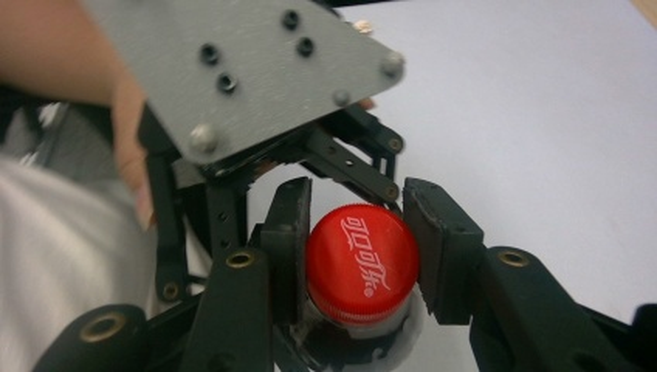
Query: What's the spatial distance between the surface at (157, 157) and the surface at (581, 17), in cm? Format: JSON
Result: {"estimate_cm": 50.8}
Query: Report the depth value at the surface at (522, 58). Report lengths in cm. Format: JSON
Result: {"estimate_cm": 38.0}
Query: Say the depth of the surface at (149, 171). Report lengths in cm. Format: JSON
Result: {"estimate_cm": 12.7}
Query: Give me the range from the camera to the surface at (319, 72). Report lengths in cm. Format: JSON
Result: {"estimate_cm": 8.8}
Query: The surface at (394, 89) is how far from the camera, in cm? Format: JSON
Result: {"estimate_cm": 36.7}
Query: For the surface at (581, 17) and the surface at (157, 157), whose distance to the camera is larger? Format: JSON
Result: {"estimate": "surface at (581, 17)"}
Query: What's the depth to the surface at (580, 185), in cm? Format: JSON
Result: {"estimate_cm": 30.1}
